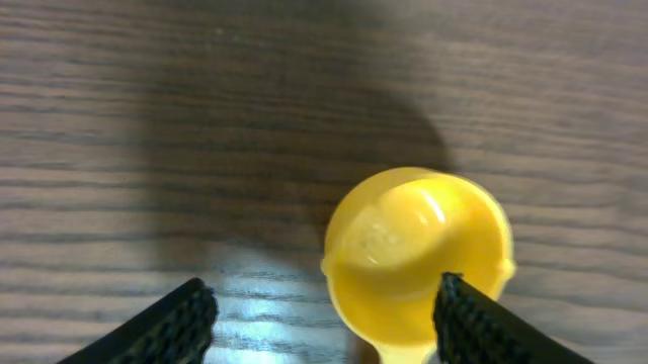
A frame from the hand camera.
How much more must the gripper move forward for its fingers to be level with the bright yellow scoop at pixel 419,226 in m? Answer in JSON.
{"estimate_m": 0.042}

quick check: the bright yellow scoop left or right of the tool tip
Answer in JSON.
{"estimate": "right"}

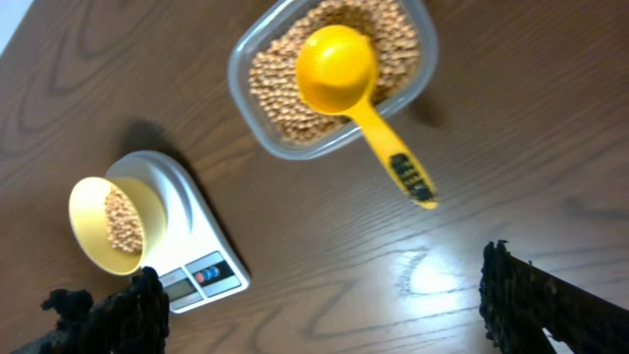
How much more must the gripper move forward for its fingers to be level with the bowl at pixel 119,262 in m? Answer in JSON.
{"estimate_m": 0.234}

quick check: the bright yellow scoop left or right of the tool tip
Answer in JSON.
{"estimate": "right"}

